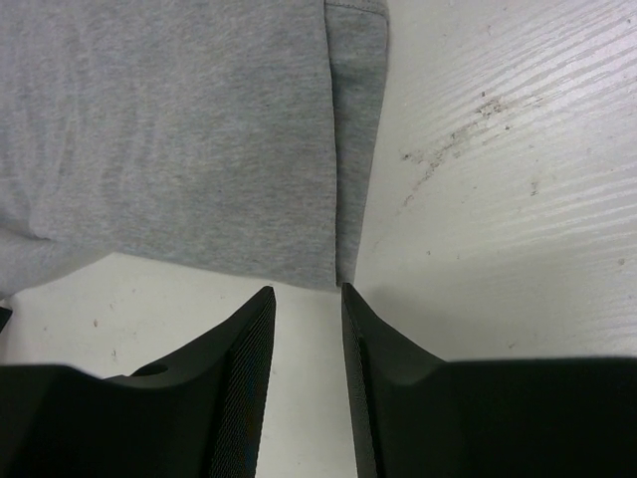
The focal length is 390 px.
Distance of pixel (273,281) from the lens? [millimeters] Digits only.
204
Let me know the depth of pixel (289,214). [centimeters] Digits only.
19.4
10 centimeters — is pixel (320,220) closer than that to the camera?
no
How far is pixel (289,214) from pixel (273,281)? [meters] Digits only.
0.036
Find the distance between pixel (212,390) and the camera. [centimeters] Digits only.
6.2
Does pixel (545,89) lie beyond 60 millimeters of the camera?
yes
